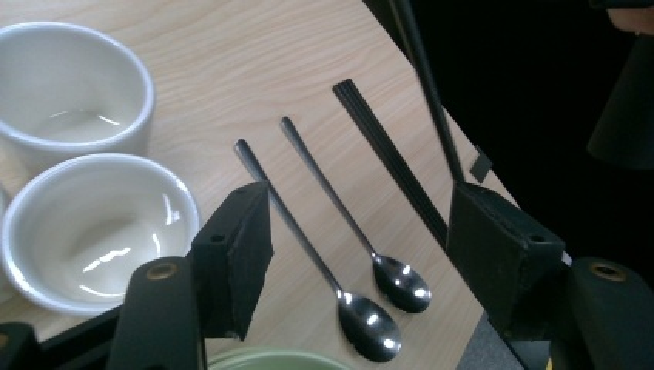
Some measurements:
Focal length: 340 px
### i need the depth for the spot at pixel column 391, row 347
In millimeters, please. Answer in JSON.
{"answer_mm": 222}

### what is distance between the spot at pixel column 332, row 265 and the spot at pixel column 293, row 96
In millimeters, please. Answer in JSON.
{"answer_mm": 147}

### distance camera the spot at pixel column 293, row 96
In millimeters, please. Answer in JSON.
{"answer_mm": 289}

### How far are the spot at pixel column 407, row 299 and the spot at pixel column 40, row 261 from each other? In millimeters, please. Answer in JSON.
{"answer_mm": 219}

### Under 40 mm from the camera, the spot at pixel column 522, row 330? Answer in JSON.
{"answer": false}

### Distance of the spot at pixel column 42, row 322 from the lens? In millimeters, please. Answer in JSON.
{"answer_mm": 157}

### Now determine: the spot at pixel column 40, row 261 or the spot at pixel column 332, row 265, which is farther from the camera? Answer in JSON.
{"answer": "spot at pixel column 332, row 265"}

